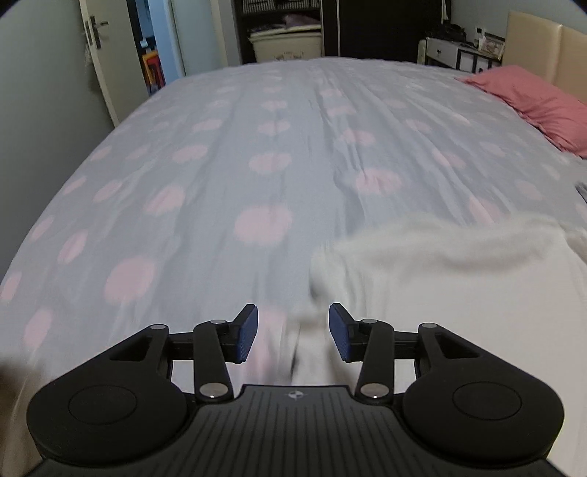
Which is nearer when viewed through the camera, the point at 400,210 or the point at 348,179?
the point at 400,210

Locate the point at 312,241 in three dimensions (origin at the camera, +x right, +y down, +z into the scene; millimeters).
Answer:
(19, -4, 320)

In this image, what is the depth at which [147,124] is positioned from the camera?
682 mm

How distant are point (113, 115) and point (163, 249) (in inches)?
69.20

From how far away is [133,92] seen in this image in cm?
168.6

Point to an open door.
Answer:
(106, 66)

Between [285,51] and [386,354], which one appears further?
[285,51]

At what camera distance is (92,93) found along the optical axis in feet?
4.152

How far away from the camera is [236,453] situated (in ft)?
0.134

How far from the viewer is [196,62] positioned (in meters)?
2.639

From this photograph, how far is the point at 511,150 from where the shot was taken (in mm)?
487

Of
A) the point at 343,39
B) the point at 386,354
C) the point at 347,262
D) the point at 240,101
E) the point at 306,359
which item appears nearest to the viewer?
the point at 386,354

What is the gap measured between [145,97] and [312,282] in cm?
255.1

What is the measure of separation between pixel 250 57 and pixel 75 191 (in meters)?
2.118

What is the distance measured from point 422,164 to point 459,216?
0.132 meters

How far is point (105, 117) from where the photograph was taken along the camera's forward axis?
147.5 centimetres

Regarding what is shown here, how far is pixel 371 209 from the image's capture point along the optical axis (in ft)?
1.156

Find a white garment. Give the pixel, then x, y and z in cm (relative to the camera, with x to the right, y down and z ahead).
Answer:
(459, 294), at (17.7, 5.3, 25.7)

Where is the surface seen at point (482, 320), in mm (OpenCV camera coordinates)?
(197, 79, 233)
